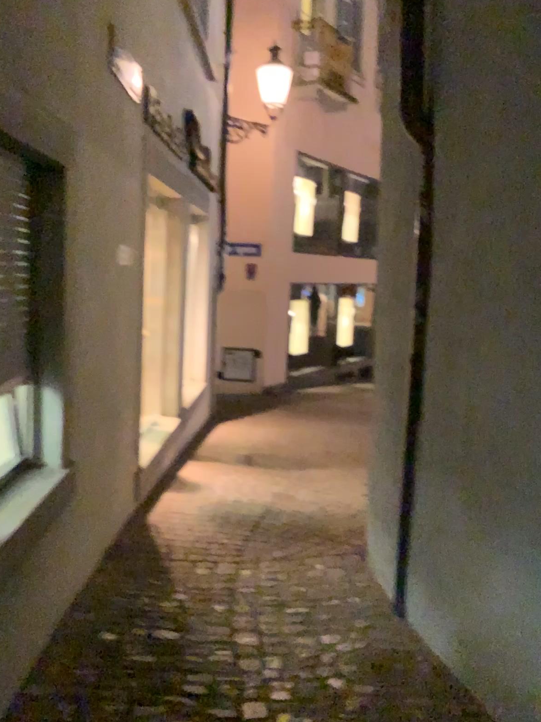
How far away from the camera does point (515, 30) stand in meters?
2.09

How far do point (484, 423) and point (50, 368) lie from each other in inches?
64.8

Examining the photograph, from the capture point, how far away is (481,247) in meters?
2.40

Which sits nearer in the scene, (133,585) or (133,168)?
(133,585)

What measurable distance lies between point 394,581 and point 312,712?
0.91m

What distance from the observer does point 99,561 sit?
3.70 meters

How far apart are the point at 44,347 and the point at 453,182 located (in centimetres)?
165

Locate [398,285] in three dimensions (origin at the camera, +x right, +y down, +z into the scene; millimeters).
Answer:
(552, -326, 3188)

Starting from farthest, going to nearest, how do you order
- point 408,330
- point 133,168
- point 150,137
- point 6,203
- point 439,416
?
point 150,137 > point 133,168 > point 408,330 > point 439,416 > point 6,203

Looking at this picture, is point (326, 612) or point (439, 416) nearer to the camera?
point (439, 416)

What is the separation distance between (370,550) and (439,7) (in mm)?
2241

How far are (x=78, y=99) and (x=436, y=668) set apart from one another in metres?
2.61

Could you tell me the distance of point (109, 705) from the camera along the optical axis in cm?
237

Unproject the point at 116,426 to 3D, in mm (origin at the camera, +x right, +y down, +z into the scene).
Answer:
(-880, 375, 4181)

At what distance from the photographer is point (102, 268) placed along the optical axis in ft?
11.9

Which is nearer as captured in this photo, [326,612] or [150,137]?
[326,612]

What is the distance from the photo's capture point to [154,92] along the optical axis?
4.84m

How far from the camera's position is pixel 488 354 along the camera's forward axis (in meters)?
2.38

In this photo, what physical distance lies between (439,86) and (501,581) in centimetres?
173

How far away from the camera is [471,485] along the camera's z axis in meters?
2.51

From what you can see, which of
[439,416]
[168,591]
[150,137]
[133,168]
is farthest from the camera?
[150,137]

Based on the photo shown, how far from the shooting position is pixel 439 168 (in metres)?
2.73

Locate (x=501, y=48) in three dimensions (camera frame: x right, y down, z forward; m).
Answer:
(0.68, -0.93, 2.17)
